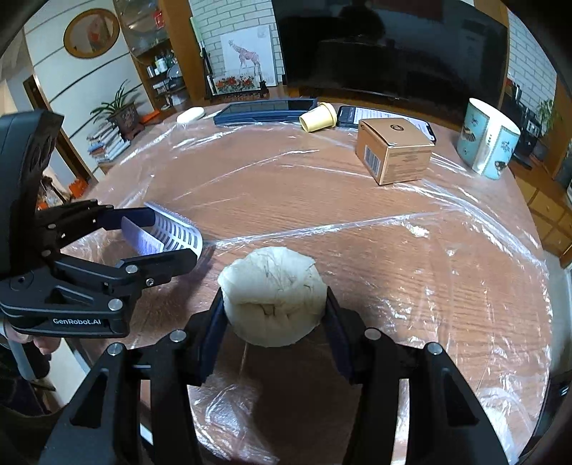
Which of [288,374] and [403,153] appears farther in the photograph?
[403,153]

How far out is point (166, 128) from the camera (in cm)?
36.9

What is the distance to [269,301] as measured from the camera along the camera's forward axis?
4.00 inches

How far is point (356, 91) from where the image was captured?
0.929 meters

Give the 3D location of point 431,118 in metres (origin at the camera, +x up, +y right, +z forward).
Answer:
(0.673, 0.860, 0.841)

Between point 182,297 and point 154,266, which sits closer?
point 154,266

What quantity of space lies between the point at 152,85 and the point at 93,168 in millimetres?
909

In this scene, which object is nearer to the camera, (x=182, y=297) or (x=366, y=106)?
(x=182, y=297)

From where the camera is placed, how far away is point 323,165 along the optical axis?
8.55 inches

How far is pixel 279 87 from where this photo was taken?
1.282 meters

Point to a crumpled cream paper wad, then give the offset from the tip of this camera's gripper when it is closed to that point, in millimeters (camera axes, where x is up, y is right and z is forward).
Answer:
(274, 293), offset (11, -2, -26)

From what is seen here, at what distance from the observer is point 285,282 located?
0.107 metres

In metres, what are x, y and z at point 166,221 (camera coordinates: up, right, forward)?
(0.016, -0.090, 0.167)

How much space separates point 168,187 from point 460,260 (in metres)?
0.314

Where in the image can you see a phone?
[370, 114]

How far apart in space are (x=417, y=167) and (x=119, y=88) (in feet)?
6.675

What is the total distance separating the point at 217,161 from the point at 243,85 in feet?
4.258

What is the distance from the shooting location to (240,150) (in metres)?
0.260

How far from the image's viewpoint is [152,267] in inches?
4.55
